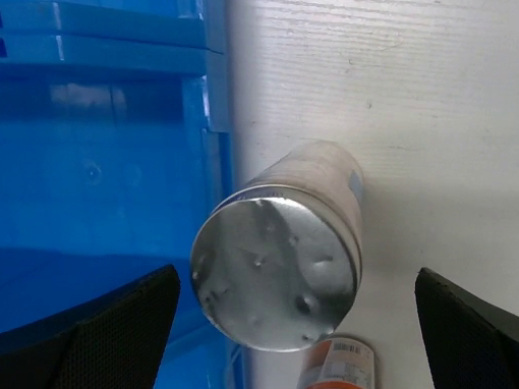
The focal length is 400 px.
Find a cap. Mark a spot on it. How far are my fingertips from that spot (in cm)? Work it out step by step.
Where the fingertips would meet: at (295, 276), depth ≈ 14.9 cm
Cap: at (275, 264), depth ≈ 12.8 cm
Forward = object depth - fingertip depth = 12.8 - 14.9 = -2.1 cm
Right of the fingertips ≈ -0.6 cm
Down from the fingertips ≈ -0.6 cm
Total distance = sqrt(forward^2 + right^2 + down^2) = sqrt((-2.1)^2 + (-0.6)^2 + (-0.6)^2) = 2.3 cm
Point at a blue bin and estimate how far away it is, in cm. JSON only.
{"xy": [110, 144], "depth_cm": 27.8}
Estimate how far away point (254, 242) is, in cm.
12.7
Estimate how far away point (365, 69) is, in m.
0.245
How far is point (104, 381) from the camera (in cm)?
9.8
